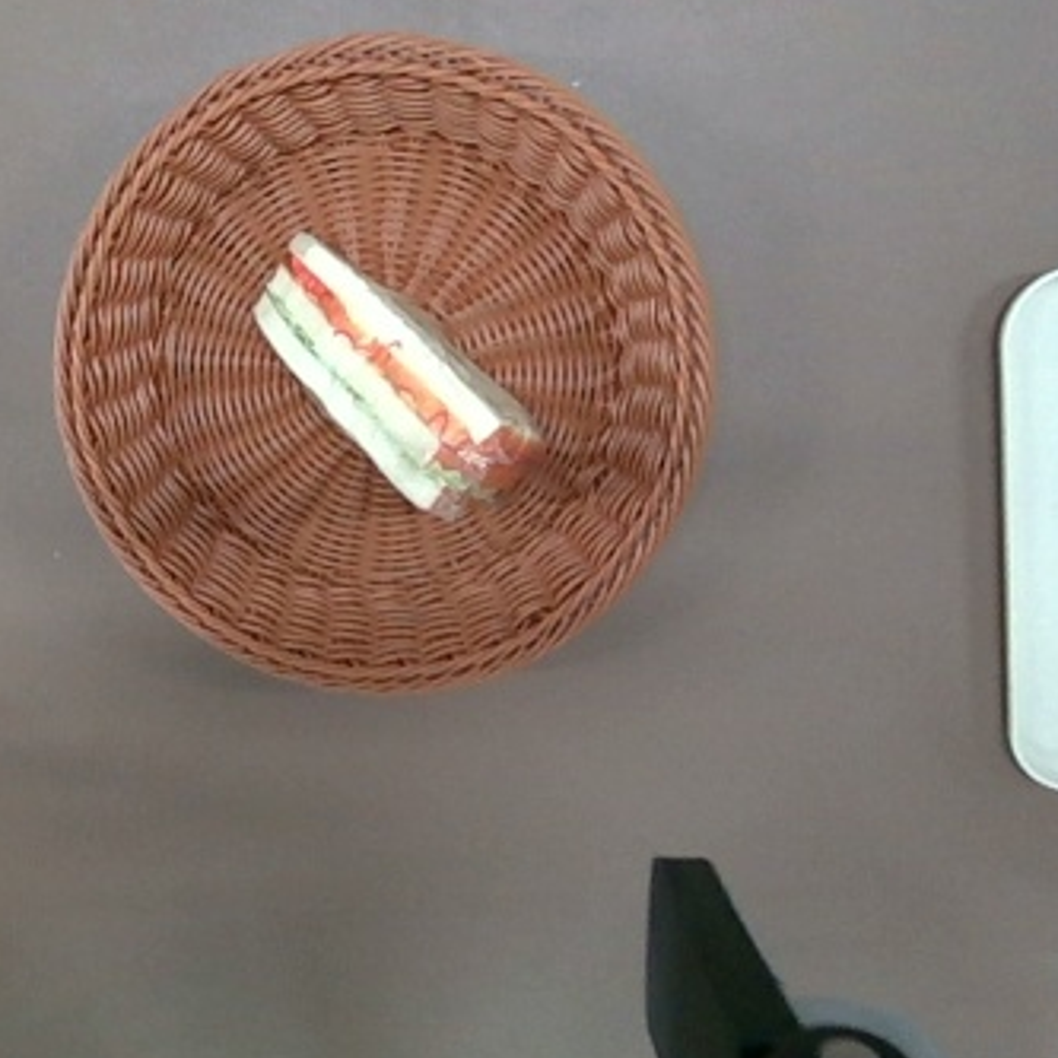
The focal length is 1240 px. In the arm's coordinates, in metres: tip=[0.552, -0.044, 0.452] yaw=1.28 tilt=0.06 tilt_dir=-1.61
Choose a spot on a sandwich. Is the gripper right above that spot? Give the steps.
Sandwich: pixel (395, 376)
Where the gripper would land: (397, 463)
Gap right in the image: about -0.001 m
Gap up in the image: about 0.032 m
Image right, in the arm's axes = (cos(yaw), sin(yaw)) = (cos(1.28), sin(1.28)) = (0.287, 0.958)
Image up, in the arm's axes = (-sin(yaw), cos(yaw)) = (-0.958, 0.287)
Move = gap right * image right + gap up * image up = -0.001 * (0.287, 0.958) + 0.032 * (-0.958, 0.287) = (-0.031, 0.008) m
Target = tip + move = (0.552, -0.044) + (-0.031, 0.008) = (0.521, -0.036) m
Distance to move = sqrt((-0.031)^2 + 0.008^2) = 0.032 m
Lined up (within 0.02 m)? 0.032 >= 0.02, so no
